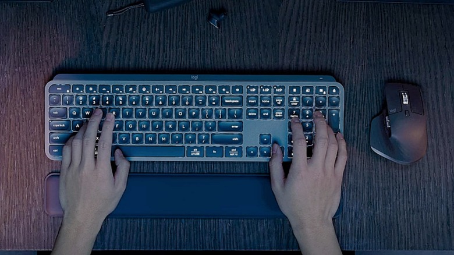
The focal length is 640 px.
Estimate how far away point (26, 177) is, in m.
0.943
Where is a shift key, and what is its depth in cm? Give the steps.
Location: (226, 138)
Opposite edges: (211, 138), (242, 138)
Size in the image = 242 - 211 = 31 px
Physical size ~ 4.5 cm
Distance from the camera = focal length * physical size / size in the image = 640 * 4.5 / 31 = 92.9 cm
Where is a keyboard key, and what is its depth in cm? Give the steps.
Location: (152, 151)
Opposite edges: (112, 151), (184, 151)
Size in the image = 184 - 112 = 72 px
Physical size ~ 10.4 cm
Distance from the camera = focal length * physical size / size in the image = 640 * 10.4 / 72 = 92.4 cm
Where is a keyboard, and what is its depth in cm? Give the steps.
Location: (194, 114)
Opposite edges: (45, 114), (343, 114)
Size in the image = 343 - 45 = 298 px
Physical size ~ 43.4 cm
Distance from the camera = focal length * physical size / size in the image = 640 * 43.4 / 298 = 93.2 cm
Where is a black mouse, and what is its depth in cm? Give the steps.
Location: (400, 125)
Opposite edges: (397, 162), (404, 83)
Size in the image = sqrt((404 - 397)**2 + (162 - 83)**2) = 79 px
Physical size ~ 11.5 cm
Distance from the camera = focal length * physical size / size in the image = 640 * 11.5 / 79 = 93.2 cm
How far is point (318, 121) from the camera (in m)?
0.911
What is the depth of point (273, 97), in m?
0.927
